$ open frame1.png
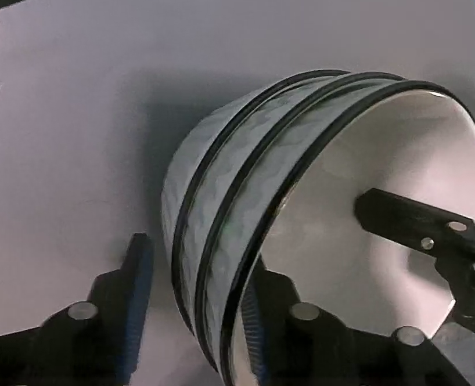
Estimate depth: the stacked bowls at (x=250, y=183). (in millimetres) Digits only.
80
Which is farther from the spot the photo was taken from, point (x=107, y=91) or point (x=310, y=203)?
point (x=310, y=203)
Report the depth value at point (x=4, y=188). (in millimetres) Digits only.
113
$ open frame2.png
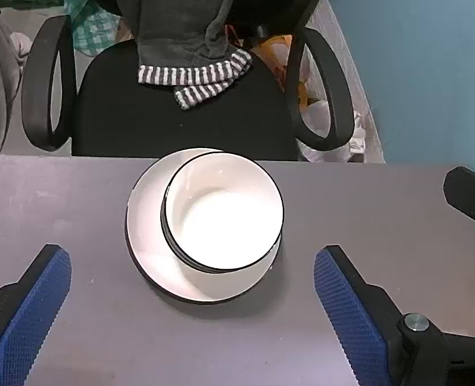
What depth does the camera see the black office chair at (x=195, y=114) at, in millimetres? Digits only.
691
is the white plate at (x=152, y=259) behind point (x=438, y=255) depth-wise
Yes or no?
no
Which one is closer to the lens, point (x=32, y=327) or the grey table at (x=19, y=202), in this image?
point (x=32, y=327)
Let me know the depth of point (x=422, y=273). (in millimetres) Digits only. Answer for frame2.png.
472
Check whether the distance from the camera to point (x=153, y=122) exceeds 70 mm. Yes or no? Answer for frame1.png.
yes
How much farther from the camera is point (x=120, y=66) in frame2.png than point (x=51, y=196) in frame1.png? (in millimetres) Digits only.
553
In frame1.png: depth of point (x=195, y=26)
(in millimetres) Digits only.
128
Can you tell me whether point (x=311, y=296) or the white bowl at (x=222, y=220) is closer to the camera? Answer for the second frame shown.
white bowl at (x=222, y=220)
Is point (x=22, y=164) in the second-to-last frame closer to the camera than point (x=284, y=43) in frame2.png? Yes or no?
yes
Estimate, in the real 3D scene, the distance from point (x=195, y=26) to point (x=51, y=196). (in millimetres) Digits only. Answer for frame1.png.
87
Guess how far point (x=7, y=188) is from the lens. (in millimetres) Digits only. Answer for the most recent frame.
353
